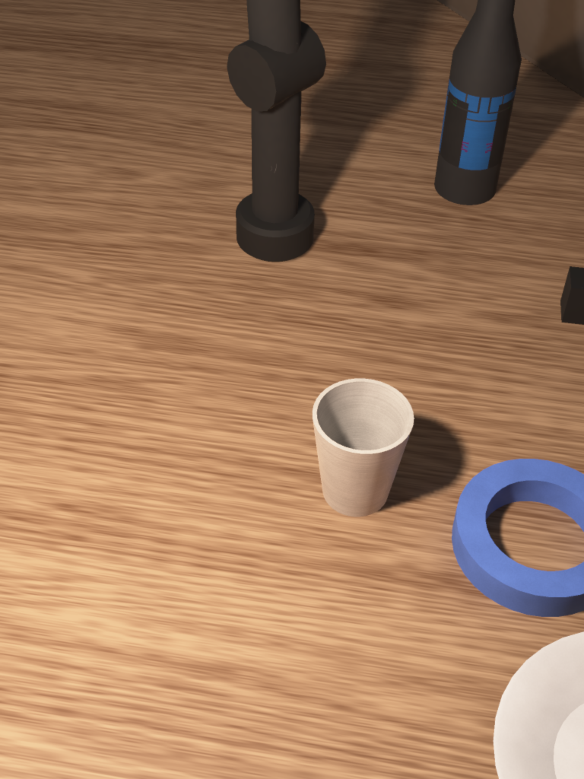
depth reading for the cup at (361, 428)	754 mm.
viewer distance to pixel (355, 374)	846 mm.
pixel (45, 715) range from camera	641 mm.
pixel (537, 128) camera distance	1096 mm.
